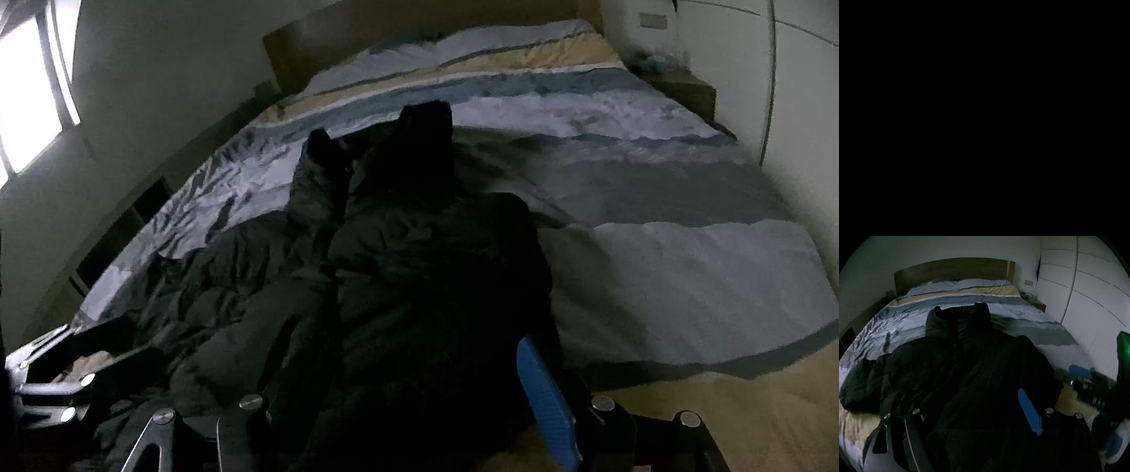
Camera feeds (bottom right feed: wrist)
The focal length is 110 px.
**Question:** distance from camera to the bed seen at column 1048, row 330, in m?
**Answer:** 0.552 meters

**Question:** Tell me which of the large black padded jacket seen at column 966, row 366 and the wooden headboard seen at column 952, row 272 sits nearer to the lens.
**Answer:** The large black padded jacket

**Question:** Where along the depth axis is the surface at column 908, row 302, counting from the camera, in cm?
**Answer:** 90.5 centimeters

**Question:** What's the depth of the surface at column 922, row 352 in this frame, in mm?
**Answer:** 321 millimeters

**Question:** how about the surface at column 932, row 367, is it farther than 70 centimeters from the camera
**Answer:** No

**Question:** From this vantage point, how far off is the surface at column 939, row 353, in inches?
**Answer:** 12.9 inches

